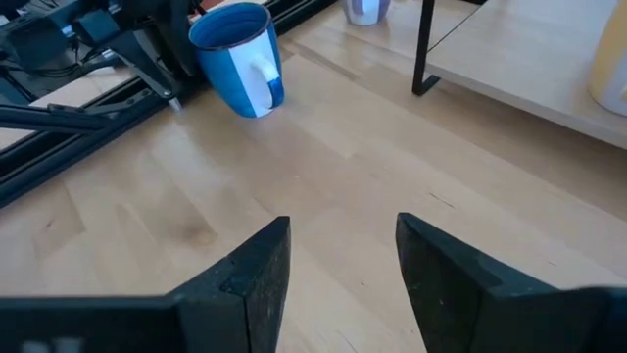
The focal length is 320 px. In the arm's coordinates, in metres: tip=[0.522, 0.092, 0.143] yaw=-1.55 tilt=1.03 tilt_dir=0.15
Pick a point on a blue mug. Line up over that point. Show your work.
Blue mug: at (231, 33)
Going straight down, the gripper lands at: (371, 328)
Offset right in the image ≈ -0.114 m
Offset up in the image ≈ 0.277 m
Image right, in the arm's axes = (cos(yaw), sin(yaw)) = (cos(-1.55), sin(-1.55)) = (0.021, -1.000)
Image up, in the arm's axes = (-sin(yaw), cos(yaw)) = (1.000, 0.021)
Move = offset right · image right + offset up · image up = -0.114 · (0.021, -1.000) + 0.277 · (1.000, 0.021) = (0.275, 0.120) m
Goal = tip + move = (0.522, 0.092) + (0.275, 0.120) = (0.797, 0.212) m
Length of the move = √(0.275² + 0.120²) = 0.300 m
Lined up before the move (within 0.02 m)? 0.300 ≥ 0.02, so no
